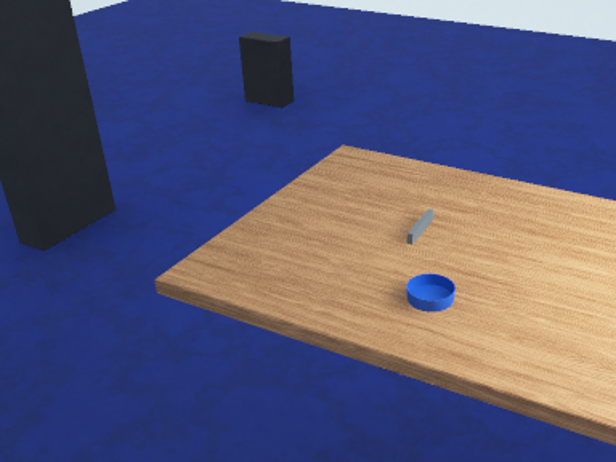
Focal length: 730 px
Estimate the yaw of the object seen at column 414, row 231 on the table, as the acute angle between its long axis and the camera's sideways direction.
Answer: 60°
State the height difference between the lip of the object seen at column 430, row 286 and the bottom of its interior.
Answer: 19 mm
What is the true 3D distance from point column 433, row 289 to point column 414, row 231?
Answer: 154 mm
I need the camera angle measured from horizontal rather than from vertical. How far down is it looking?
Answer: 29°
